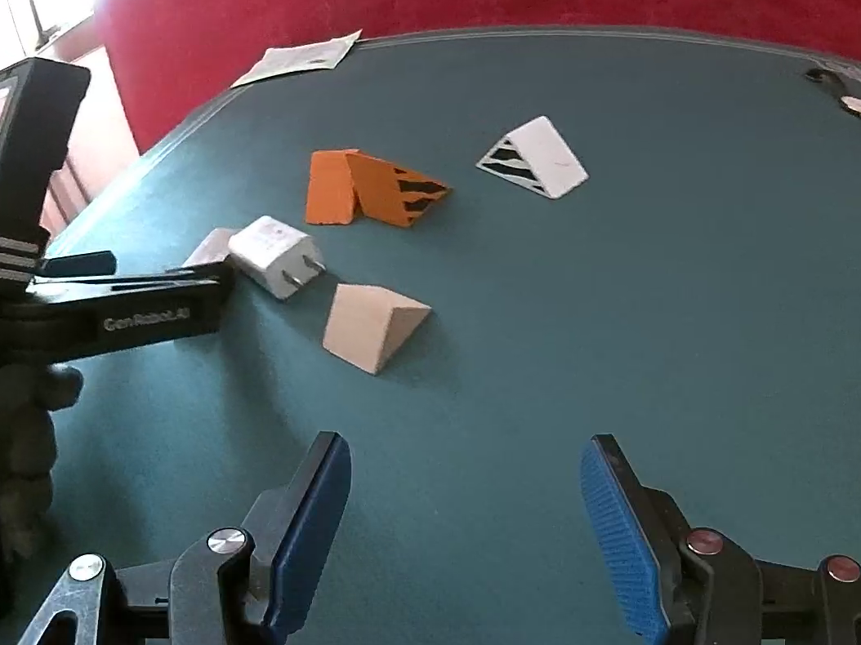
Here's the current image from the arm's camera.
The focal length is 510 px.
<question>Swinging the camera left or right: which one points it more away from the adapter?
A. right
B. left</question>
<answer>A</answer>
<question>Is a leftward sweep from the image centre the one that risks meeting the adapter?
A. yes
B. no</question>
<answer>A</answer>
